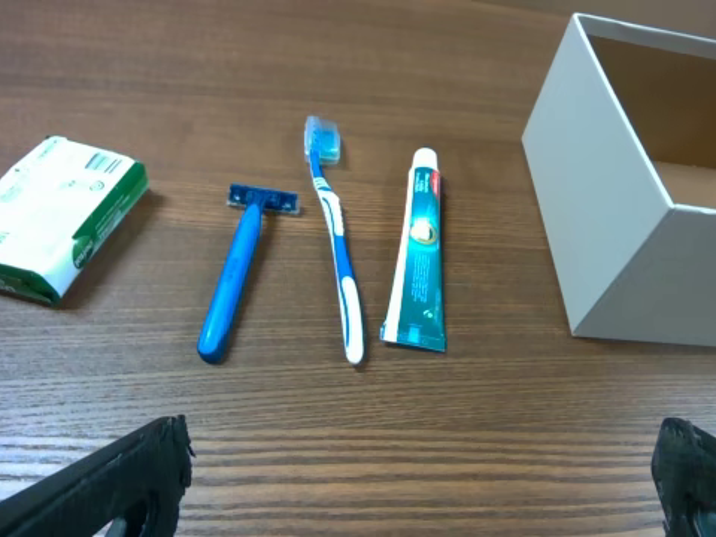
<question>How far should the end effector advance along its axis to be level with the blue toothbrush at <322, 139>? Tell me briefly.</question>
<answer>10.5 inches in the pointing direction.</answer>
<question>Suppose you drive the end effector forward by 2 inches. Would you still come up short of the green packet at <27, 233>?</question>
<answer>Yes</answer>
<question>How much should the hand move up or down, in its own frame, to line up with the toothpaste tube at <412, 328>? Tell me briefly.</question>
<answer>It's 2.6 inches down.</answer>
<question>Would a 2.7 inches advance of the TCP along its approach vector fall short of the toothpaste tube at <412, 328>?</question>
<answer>Yes</answer>
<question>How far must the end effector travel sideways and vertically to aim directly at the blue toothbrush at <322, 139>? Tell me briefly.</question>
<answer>2.7 inches to the left and 0.2 inches up, roughly.</answer>
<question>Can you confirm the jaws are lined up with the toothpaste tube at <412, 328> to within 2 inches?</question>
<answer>No</answer>
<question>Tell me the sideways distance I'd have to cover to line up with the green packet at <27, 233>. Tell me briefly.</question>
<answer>Close to 7.3 inches to the left.</answer>
